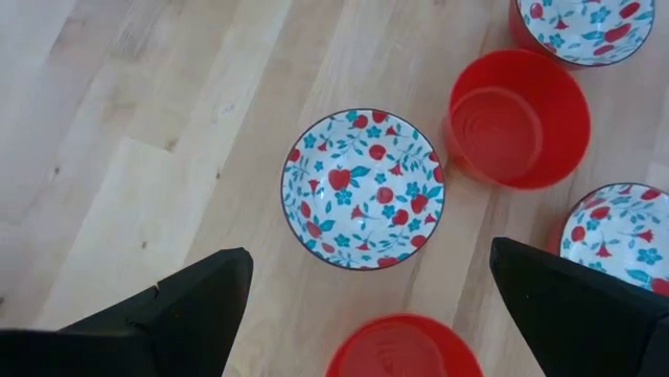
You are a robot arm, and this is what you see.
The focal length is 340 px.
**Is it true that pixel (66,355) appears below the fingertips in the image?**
Yes.

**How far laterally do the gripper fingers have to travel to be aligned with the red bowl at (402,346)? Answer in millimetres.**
The lateral shift required before the jaws line up with the red bowl at (402,346) is 45 mm right.

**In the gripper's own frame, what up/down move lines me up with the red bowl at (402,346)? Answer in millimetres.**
The TCP, moving up or down in the tool frame to center on the red bowl at (402,346), needs to go 163 mm down.

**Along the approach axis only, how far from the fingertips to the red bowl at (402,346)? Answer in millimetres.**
Only counting the approach direction, the red bowl at (402,346) is forward of the fingertip plane by 126 mm.

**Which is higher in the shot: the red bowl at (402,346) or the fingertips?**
The fingertips are higher in the shot.

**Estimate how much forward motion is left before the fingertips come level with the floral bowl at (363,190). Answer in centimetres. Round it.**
The forward offset of the floral bowl at (363,190) from the gripper's fingertips along the gripper's axis is 18 cm.

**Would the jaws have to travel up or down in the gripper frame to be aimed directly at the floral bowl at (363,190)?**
In the tool frame, pointing straight at the floral bowl at (363,190) requires the gripper to move down.

